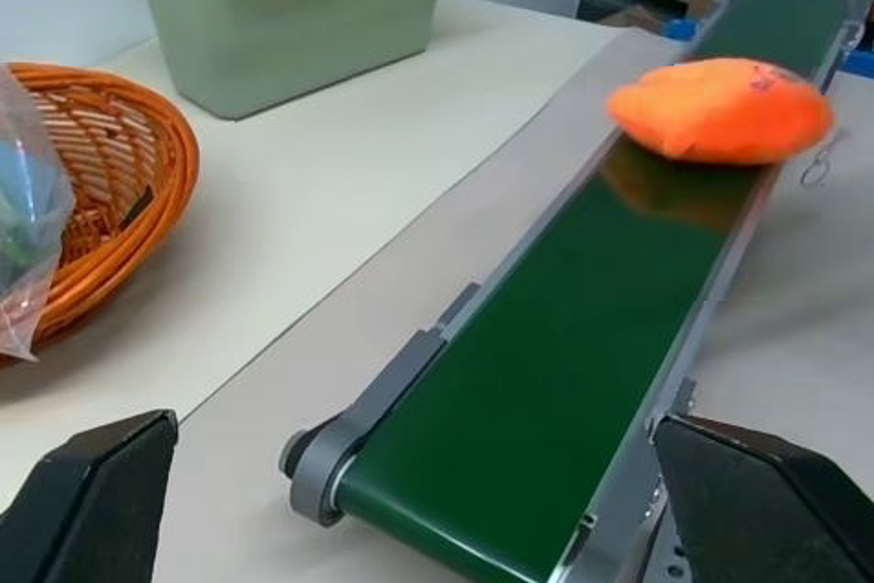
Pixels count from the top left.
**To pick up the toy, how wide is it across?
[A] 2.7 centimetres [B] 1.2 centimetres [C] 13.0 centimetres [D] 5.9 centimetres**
[D]

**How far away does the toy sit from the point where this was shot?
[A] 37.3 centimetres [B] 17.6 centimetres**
[A]

